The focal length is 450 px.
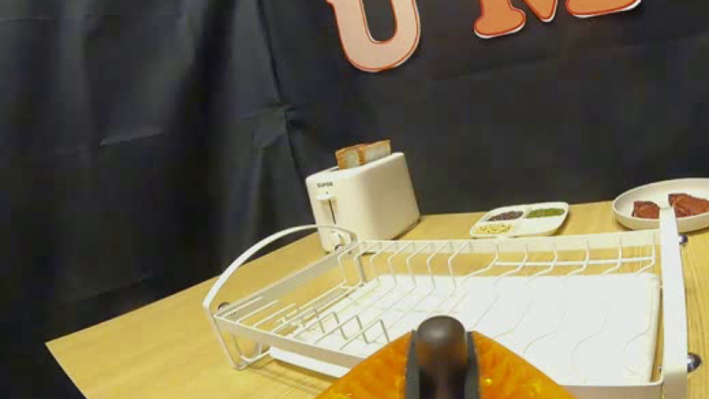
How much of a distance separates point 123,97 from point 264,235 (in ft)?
1.872

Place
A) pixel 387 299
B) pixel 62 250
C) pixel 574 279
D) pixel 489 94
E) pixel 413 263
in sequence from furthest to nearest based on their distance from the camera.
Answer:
pixel 62 250
pixel 489 94
pixel 413 263
pixel 387 299
pixel 574 279

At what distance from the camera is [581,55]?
0.721 m

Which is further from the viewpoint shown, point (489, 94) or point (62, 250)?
point (62, 250)

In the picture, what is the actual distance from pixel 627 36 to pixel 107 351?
103.7cm

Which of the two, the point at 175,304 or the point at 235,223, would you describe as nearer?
the point at 175,304

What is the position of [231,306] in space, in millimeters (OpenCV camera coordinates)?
(-127, 124, 430)

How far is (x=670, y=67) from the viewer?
0.619 meters

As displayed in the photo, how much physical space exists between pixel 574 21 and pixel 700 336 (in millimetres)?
702

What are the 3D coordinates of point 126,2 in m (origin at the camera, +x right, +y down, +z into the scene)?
(-0.673, -0.592, 1.024)

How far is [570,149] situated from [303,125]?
73.6 centimetres

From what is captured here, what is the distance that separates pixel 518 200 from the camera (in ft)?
2.943

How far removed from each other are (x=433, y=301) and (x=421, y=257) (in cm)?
17.4

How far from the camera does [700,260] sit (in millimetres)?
380

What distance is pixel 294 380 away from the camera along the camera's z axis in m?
0.394

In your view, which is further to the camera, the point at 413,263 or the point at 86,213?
the point at 86,213

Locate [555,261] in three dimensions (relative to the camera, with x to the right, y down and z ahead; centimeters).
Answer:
(23.9, 9.2, 50.0)

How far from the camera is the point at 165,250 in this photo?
111.7cm

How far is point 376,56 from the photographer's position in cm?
102.8

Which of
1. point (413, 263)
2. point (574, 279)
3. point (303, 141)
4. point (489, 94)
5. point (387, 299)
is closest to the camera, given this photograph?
point (574, 279)

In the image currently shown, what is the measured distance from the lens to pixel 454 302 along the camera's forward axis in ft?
1.503

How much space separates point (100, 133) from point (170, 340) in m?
0.746

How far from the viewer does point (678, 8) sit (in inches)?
22.45
